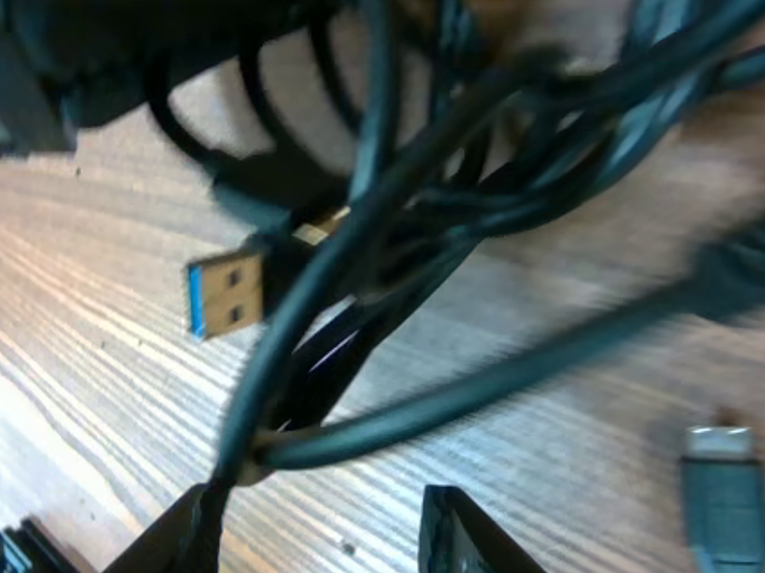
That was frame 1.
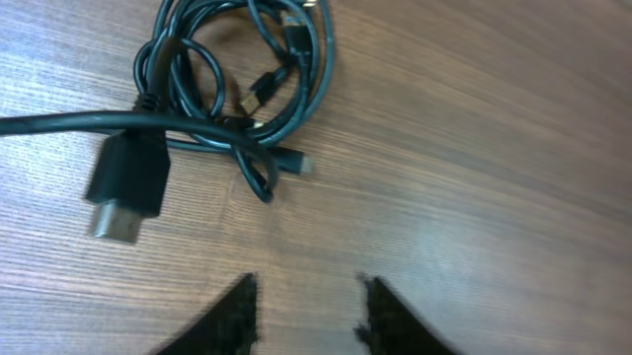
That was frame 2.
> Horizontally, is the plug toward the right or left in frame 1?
right
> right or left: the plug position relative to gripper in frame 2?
left
